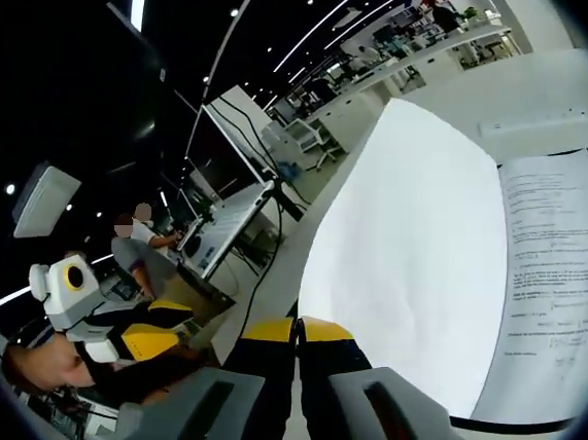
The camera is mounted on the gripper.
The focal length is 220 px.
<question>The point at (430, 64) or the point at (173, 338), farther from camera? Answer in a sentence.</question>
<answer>When the point at (430, 64) and the point at (173, 338) are compared by camera distance, the farther is the point at (430, 64).</answer>
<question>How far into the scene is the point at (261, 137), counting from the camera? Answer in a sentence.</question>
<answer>The point at (261, 137) appears at a camera distance of 13.2 ft.</answer>
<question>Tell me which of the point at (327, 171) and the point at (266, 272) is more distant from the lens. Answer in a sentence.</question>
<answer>For the point at (327, 171) versus the point at (266, 272), the deeper object is the point at (327, 171).</answer>
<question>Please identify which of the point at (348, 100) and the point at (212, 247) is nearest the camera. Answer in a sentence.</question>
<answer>Comparing the point at (348, 100) with the point at (212, 247), the nearer to the camera is the point at (212, 247).</answer>
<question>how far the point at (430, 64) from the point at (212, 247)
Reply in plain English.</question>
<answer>Straight-line distance, the point at (430, 64) to the point at (212, 247): 7.6 ft.</answer>
